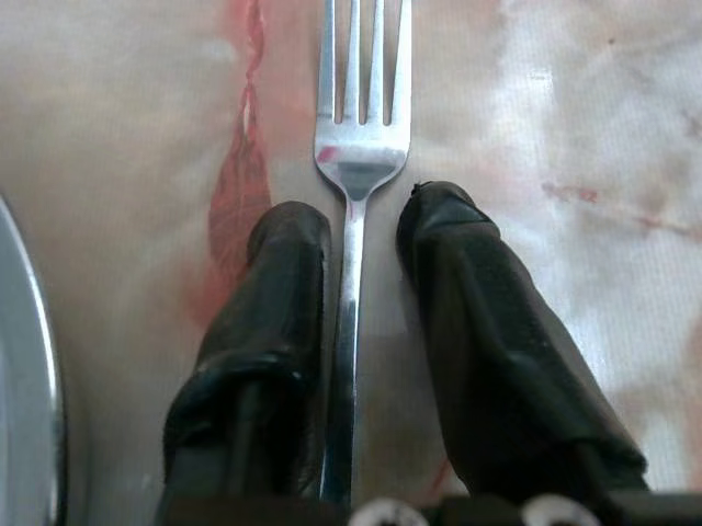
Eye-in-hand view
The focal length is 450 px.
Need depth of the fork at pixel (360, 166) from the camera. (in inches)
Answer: It's roughly 4.4 in from the lens.
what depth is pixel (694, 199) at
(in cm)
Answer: 10.2 cm from the camera.
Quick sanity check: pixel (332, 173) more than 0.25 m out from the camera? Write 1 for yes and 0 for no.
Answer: 0
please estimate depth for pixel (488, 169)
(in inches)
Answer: Around 4.3 in.
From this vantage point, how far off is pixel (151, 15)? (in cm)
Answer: Pixel (151, 15) sits about 12.4 cm away.
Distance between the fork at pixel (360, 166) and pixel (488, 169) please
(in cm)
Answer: 3.2 cm
